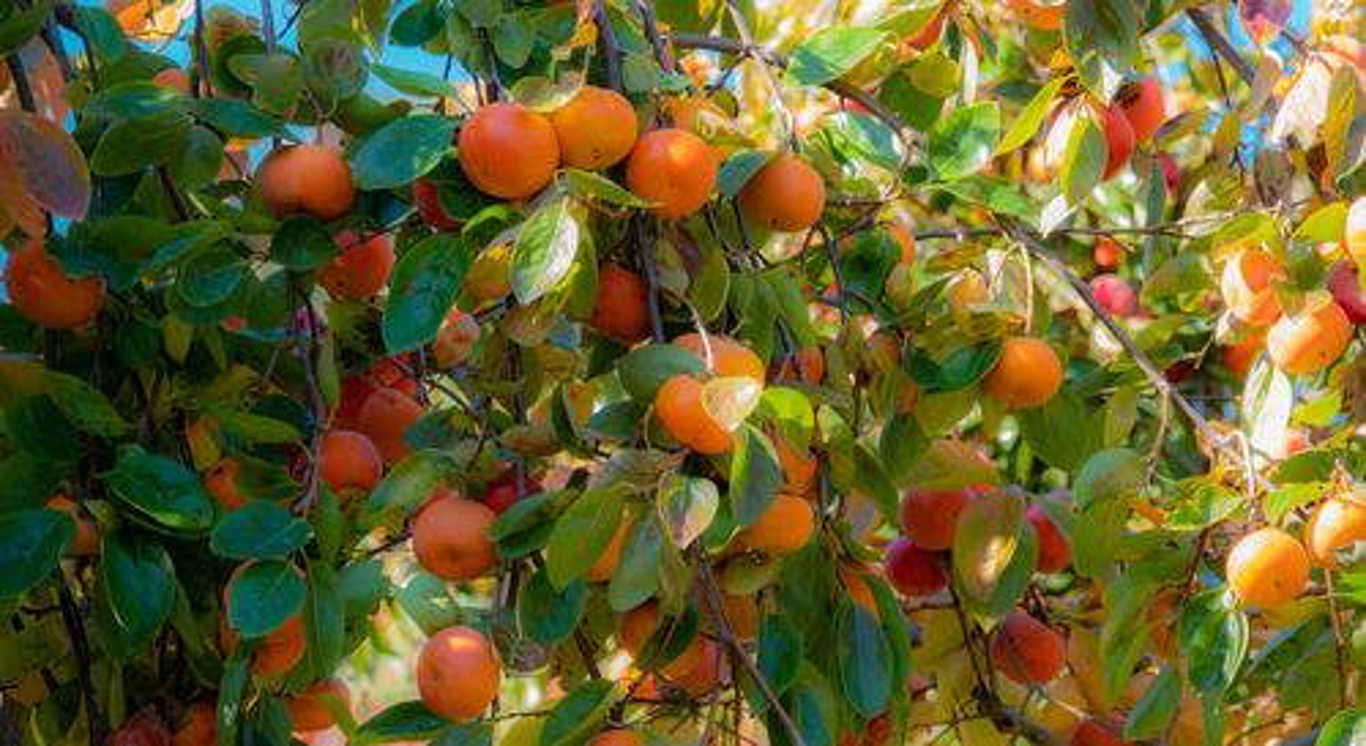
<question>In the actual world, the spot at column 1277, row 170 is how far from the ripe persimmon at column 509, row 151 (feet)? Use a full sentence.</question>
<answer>From the spot at column 1277, row 170 to the ripe persimmon at column 509, row 151 it is 2.3 feet.</answer>
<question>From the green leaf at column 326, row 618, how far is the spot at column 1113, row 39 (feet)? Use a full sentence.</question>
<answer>The 3D distance between the green leaf at column 326, row 618 and the spot at column 1113, row 39 comes to 2.3 feet.</answer>
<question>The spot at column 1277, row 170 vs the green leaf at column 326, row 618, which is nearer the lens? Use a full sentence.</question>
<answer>Of the spot at column 1277, row 170 and the green leaf at column 326, row 618, nearest the camera position is the green leaf at column 326, row 618.</answer>
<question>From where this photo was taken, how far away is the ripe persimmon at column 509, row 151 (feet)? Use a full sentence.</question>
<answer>The ripe persimmon at column 509, row 151 appears at a camera distance of 5.1 feet.</answer>
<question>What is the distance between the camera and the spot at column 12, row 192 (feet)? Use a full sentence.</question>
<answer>The depth of the spot at column 12, row 192 is 5.5 feet.</answer>
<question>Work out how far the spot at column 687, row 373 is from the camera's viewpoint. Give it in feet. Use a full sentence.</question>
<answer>From the look of it, the spot at column 687, row 373 is 5.0 feet from the camera.</answer>
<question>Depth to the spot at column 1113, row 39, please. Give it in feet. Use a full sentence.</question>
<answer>The spot at column 1113, row 39 lies at roughly 5.7 feet from the camera.</answer>
